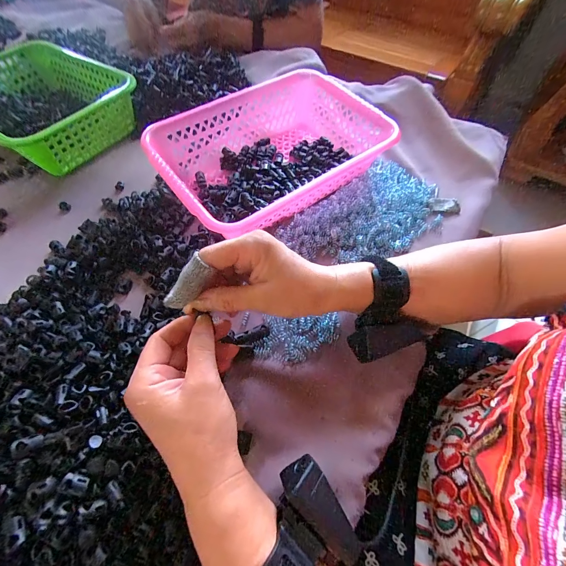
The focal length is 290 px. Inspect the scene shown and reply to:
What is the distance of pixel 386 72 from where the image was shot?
119.0 centimetres

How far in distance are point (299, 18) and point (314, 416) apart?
3.204 feet

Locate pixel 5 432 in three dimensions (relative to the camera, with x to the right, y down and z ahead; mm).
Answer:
(-226, 122, 236)

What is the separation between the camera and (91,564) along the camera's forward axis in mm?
205

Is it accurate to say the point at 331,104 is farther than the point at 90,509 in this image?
Yes

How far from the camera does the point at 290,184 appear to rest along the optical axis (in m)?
0.434

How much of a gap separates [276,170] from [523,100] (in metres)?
1.349

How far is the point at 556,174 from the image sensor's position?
120.0 cm

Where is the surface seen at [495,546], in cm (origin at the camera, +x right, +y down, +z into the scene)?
(13.0, 16.1, 17.6)

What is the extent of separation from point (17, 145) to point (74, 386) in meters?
0.381

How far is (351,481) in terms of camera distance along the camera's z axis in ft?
0.819

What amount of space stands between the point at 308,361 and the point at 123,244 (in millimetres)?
268

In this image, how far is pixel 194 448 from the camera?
18.8 centimetres

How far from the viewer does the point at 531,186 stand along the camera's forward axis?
4.017ft

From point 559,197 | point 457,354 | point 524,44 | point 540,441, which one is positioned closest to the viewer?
point 540,441

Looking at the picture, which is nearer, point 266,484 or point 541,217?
point 266,484

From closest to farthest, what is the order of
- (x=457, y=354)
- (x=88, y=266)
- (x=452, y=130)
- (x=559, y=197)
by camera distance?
(x=88, y=266), (x=457, y=354), (x=452, y=130), (x=559, y=197)

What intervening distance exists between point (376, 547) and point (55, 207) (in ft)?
1.922

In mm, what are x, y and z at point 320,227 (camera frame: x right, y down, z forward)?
(50, -75, 386)

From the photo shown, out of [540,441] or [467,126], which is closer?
[540,441]

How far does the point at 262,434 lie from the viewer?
0.272m

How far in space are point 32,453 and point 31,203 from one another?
14.78 inches

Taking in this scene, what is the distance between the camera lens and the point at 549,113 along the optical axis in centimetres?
109.2
